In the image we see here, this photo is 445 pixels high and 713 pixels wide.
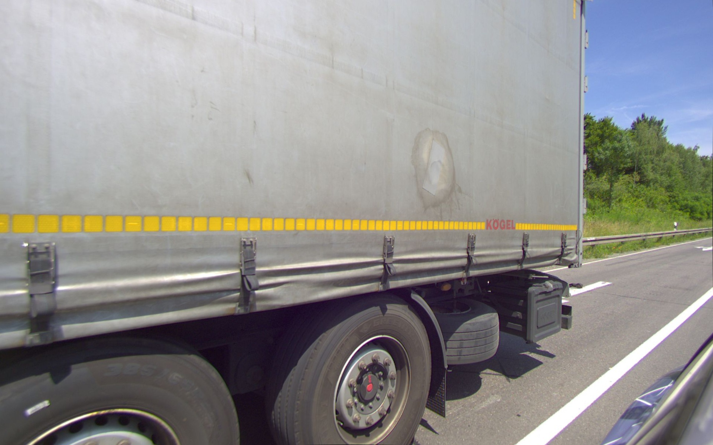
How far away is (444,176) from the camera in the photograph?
2.14m

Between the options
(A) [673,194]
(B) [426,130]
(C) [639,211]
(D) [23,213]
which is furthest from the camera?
(A) [673,194]

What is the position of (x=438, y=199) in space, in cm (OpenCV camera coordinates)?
(48, -10, 205)

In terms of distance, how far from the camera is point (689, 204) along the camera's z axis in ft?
183

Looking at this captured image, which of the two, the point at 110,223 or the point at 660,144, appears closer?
the point at 110,223

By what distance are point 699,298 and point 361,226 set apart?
832 centimetres

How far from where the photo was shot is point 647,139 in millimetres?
53432

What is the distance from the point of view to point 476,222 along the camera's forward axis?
268cm

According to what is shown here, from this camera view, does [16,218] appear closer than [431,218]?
Yes

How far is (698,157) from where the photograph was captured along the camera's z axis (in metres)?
75.7

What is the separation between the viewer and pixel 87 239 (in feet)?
4.34

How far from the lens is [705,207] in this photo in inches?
2251

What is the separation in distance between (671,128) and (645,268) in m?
72.0

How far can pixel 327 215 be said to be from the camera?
187 centimetres

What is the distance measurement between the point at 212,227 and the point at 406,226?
3.92 feet

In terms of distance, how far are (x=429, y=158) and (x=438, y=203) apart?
258mm

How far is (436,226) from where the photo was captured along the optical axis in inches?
94.2

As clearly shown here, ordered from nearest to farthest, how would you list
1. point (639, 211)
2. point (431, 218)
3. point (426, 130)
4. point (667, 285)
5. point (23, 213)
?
1. point (23, 213)
2. point (426, 130)
3. point (431, 218)
4. point (667, 285)
5. point (639, 211)

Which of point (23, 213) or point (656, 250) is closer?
point (23, 213)

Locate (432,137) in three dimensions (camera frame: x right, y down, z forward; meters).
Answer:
(0.43, -0.42, 1.98)

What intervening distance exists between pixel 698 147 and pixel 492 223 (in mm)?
106161

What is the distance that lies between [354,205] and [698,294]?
902cm

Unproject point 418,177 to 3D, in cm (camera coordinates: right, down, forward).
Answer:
(33, -20, 184)
